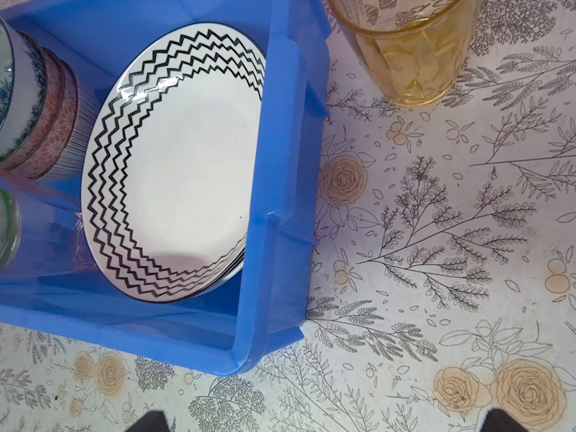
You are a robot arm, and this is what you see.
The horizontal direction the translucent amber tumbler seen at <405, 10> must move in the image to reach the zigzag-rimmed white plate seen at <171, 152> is left.
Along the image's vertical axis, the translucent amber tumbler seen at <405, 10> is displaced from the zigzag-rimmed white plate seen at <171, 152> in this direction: up.
